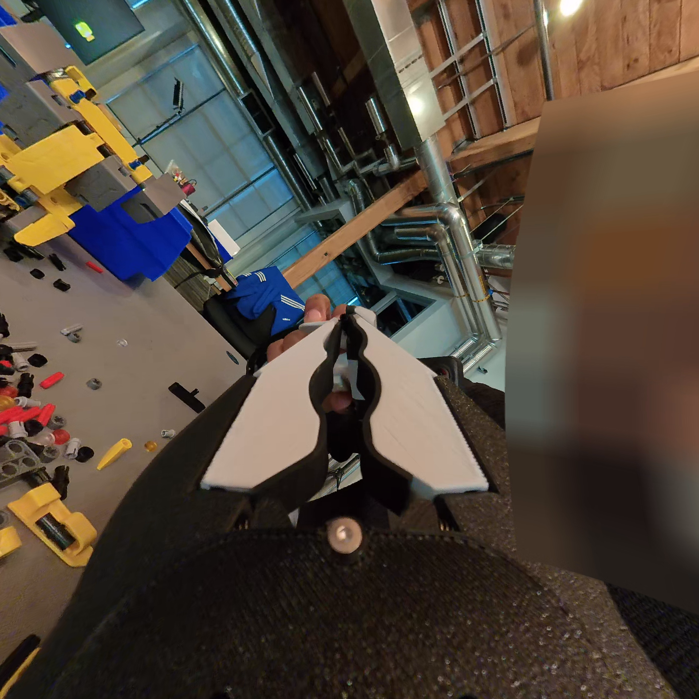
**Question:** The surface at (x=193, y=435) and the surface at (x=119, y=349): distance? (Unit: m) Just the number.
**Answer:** 0.24

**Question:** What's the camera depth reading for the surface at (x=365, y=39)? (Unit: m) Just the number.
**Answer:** 2.18

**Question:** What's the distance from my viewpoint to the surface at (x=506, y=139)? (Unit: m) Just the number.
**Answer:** 2.37

